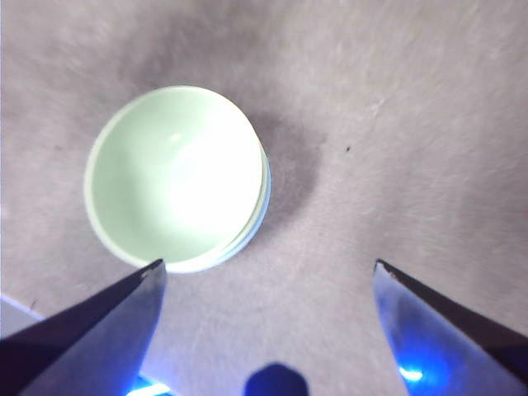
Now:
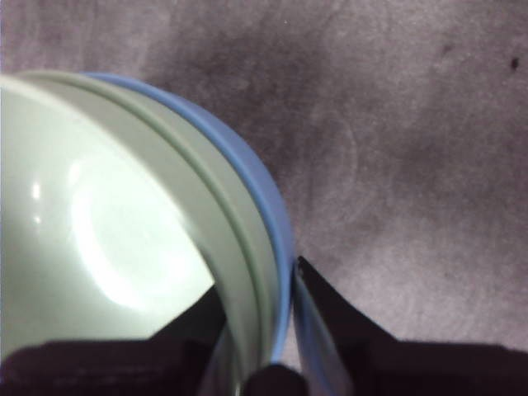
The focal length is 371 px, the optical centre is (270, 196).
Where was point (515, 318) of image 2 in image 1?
[347, 255]
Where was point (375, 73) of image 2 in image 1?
[294, 146]
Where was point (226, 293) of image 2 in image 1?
moved
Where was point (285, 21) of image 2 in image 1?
[258, 121]
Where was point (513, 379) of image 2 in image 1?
on the gripper
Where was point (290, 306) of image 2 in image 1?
on the gripper
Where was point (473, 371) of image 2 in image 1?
on the gripper
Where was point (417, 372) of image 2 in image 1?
on the gripper
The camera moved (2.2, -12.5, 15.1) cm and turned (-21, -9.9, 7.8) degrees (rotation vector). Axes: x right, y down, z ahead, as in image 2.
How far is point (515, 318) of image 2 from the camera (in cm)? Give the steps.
In image 1: (347, 255)
Lens distortion: small
With the camera's turn undone = (347, 255) rotated by (21, 9.9, -7.8) degrees = (418, 100)
Disparity in y = 100 - 318 = -218 px
Pixels from centre = 100 - 196 = -96 px
Depth = (focal length · move down - pixels from centre · move ahead) / disparity = (371 · (-12.5) - (-96) · 15.1) / (-218) = (-4637.5 - (-1449.6)) / (-218) = -3187.9 / (-218) = 14.6 cm
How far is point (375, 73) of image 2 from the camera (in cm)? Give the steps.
In image 1: (294, 146)
Lens distortion: small
With the camera's turn undone = (294, 146) rotated by (21, 9.9, -7.8) degrees = (349, -19)
Disparity in y = -19 - 73 = -92 px
Pixels from centre = -19 - 196 = -215 px
Depth = (focal length · move down - pixels from centre · move ahead) / disparity = (371 · (-12.5) - (-215) · 15.1) / (-92) = (-4637.5 - (-3246.5)) / (-92) = -1391 / (-92) = 15.1 cm
